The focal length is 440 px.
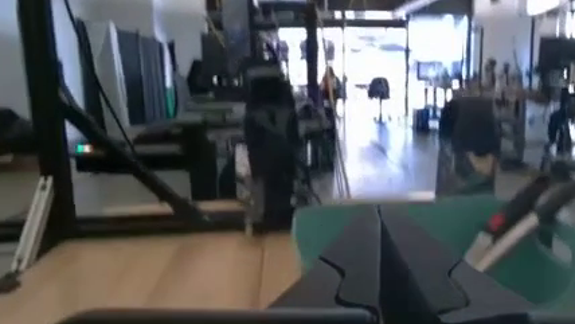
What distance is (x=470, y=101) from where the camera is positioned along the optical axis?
19.99 inches

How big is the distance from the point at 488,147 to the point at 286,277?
0.308 m

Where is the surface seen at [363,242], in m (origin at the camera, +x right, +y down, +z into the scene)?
(0.014, 0.015, 0.080)

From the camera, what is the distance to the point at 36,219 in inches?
27.20

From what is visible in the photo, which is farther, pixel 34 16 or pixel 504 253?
pixel 34 16

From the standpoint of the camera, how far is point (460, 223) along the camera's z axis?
0.484 meters

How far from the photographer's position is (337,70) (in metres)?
4.675

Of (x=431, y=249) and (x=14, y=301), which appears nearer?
(x=431, y=249)

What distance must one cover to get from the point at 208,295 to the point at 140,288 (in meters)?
0.093

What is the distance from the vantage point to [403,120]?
4616 mm

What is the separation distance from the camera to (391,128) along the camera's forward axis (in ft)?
15.143

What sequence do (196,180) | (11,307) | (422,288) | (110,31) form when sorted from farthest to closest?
(110,31)
(196,180)
(11,307)
(422,288)

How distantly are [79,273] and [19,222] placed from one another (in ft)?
0.683

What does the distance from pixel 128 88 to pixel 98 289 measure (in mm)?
4486

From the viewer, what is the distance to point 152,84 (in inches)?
199.35

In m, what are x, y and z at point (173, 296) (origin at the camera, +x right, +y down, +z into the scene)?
(-0.135, 0.163, 0.553)

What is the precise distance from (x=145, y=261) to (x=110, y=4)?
181.19 inches

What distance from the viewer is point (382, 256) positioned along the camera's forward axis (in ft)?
0.258

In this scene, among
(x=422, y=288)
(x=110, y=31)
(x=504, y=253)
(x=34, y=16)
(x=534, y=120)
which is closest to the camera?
(x=422, y=288)

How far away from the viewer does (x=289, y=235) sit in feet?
2.362

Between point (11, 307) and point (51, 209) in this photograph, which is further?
point (51, 209)

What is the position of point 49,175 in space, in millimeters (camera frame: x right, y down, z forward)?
(-368, 20, 726)

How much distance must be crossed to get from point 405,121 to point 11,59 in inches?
148.05
